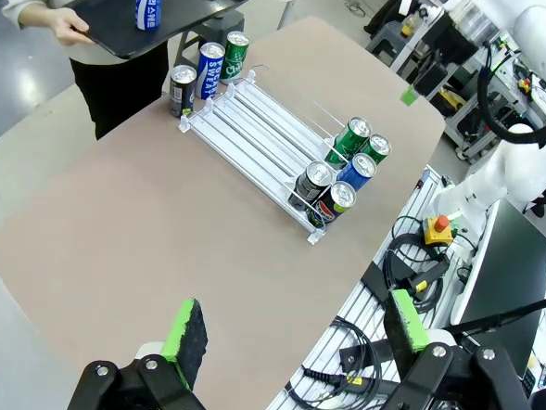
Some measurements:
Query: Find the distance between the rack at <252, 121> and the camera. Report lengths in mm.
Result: about 753 millimeters
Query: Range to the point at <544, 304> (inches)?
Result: about 19.6 inches
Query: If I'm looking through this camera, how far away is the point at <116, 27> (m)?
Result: about 0.572 meters
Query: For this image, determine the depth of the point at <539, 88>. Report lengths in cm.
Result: about 172.9 centimeters
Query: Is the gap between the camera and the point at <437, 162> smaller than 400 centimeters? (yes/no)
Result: yes
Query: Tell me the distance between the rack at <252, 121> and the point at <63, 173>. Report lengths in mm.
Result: about 430 millimeters
